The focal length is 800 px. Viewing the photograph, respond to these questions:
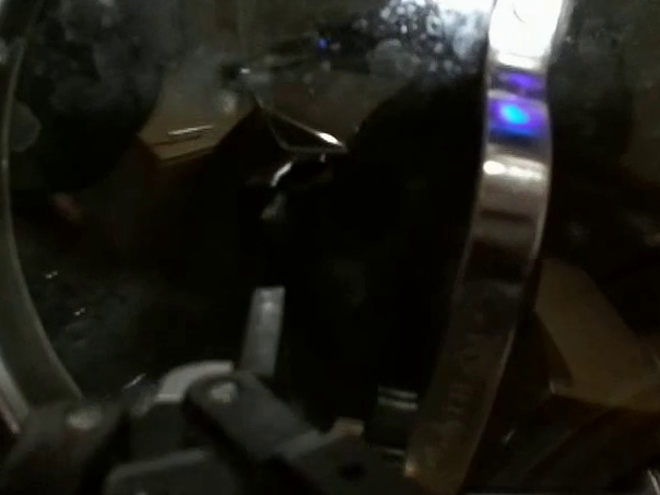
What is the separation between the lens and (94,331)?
8.63 inches

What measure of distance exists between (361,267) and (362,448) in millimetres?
119

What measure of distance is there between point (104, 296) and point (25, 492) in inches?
4.87

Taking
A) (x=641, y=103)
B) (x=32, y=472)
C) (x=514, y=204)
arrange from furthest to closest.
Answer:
(x=641, y=103) > (x=514, y=204) > (x=32, y=472)

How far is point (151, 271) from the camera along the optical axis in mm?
214

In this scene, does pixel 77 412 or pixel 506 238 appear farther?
pixel 506 238

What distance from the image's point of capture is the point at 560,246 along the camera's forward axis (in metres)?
0.224

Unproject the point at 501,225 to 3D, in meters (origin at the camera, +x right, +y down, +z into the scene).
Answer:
(0.030, -0.004, 0.141)

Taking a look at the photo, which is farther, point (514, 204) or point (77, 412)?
point (514, 204)

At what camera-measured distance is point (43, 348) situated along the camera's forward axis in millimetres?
210

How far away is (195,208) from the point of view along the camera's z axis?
0.682 feet

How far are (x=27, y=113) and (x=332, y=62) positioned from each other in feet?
0.245

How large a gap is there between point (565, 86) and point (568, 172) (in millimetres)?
24

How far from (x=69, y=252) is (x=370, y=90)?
8.9 centimetres

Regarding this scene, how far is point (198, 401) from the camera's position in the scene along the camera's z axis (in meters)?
0.116

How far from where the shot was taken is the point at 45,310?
215 mm

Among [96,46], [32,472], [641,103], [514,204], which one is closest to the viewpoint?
[32,472]

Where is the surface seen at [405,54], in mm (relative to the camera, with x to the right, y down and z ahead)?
(19, -47, 196)

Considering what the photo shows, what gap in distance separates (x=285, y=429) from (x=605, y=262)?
14.7 centimetres

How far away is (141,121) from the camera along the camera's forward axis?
19.8cm

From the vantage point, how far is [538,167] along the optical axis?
142mm

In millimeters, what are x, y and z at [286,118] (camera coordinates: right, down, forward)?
(-11, -32, 199)
